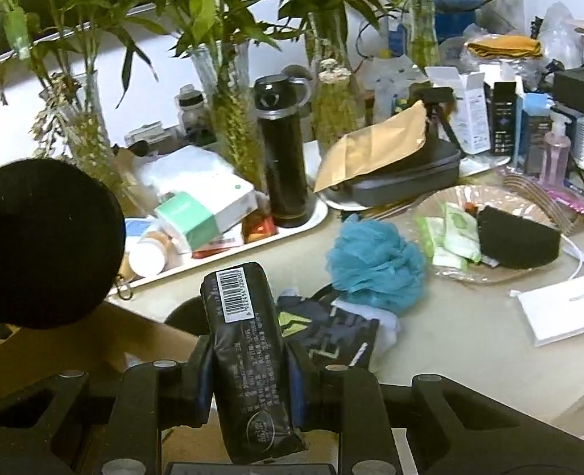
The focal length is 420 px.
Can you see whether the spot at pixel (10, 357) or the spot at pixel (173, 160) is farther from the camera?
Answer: Of the spot at pixel (10, 357) and the spot at pixel (173, 160), the more distant from the viewpoint is the spot at pixel (173, 160).
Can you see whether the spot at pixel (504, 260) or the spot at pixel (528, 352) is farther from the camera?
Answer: Of the spot at pixel (504, 260) and the spot at pixel (528, 352), the more distant from the viewpoint is the spot at pixel (504, 260).
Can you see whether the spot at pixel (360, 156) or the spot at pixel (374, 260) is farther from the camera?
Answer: Of the spot at pixel (360, 156) and the spot at pixel (374, 260), the more distant from the viewpoint is the spot at pixel (360, 156).
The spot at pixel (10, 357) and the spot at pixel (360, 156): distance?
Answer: The segment joining the spot at pixel (10, 357) and the spot at pixel (360, 156) has a length of 55.6cm.
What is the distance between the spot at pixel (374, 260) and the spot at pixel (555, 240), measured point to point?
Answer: A straight line from the spot at pixel (374, 260) to the spot at pixel (555, 240) would be 26.1cm long.
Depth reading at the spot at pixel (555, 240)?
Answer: The range from the camera to the spot at pixel (555, 240) is 49.1cm.
